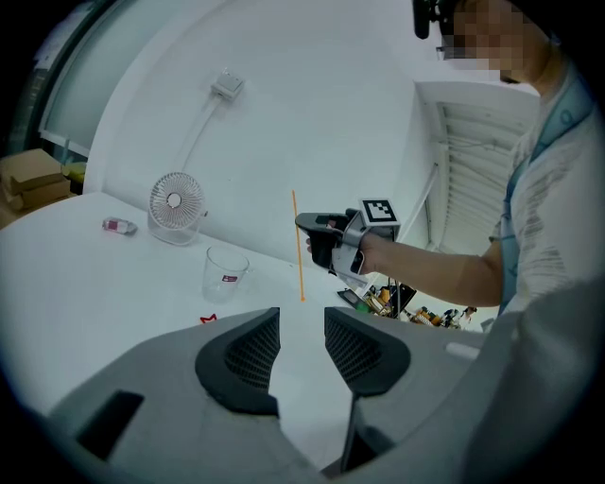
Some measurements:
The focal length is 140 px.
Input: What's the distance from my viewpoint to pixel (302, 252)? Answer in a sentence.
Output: The camera is 84 cm from pixel (302, 252).
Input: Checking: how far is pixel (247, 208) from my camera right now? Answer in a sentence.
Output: The camera is 56 cm from pixel (247, 208).
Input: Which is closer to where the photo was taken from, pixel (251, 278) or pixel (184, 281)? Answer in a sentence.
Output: It looks like pixel (184, 281) is nearer.
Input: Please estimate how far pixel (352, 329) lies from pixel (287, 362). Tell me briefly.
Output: Estimated: 24 cm.
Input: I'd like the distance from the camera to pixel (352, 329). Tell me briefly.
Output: About 7 cm.
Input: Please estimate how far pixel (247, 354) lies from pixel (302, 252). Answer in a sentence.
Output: It comes to 78 cm.
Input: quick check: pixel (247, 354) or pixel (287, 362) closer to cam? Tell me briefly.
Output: Looks like pixel (247, 354).
